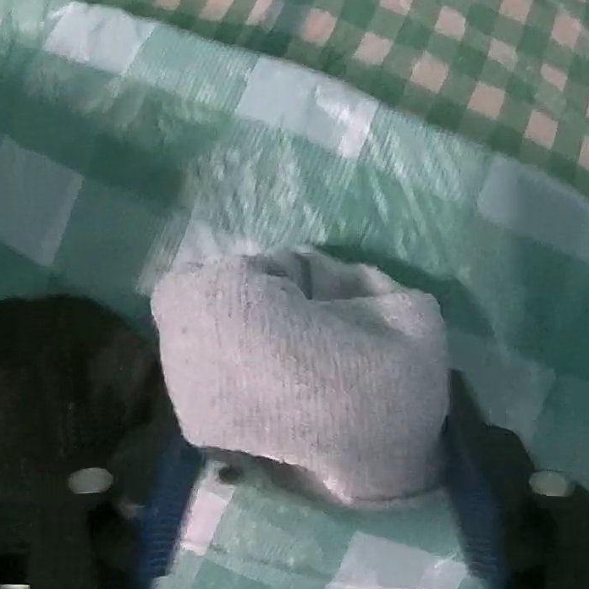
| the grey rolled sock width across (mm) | 57 |
